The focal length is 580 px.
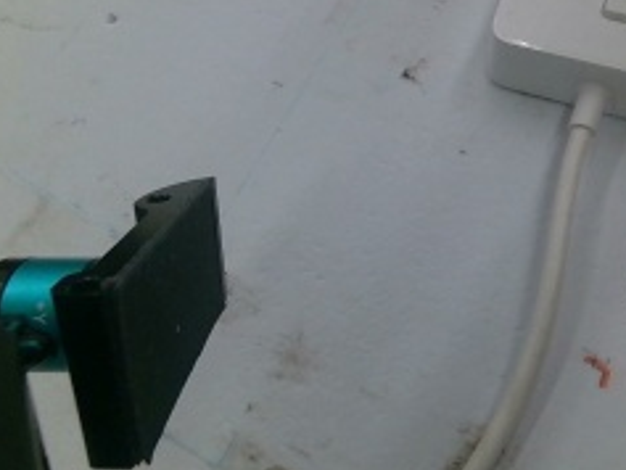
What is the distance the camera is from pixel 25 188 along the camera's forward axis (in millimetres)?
267

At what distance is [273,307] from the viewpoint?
21.7 centimetres

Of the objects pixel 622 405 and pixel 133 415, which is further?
pixel 622 405

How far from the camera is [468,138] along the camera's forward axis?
0.221m

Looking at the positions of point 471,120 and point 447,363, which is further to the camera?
point 471,120

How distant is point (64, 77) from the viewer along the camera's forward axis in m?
0.285

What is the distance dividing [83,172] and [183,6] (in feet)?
0.310

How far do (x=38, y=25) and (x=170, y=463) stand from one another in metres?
0.228

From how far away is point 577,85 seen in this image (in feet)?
0.659

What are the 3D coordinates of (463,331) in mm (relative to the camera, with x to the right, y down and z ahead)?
(53, 33, 197)

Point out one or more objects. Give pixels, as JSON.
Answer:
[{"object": "cable", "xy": [550, 286]}]

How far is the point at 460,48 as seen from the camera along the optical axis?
0.776 feet

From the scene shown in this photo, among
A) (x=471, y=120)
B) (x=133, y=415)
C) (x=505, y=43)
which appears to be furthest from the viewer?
(x=471, y=120)

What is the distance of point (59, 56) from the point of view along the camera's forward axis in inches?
11.46

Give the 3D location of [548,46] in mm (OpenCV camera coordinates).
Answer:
(84, -68, 194)

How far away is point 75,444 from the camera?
21.8 centimetres

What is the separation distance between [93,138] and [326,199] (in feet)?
0.375
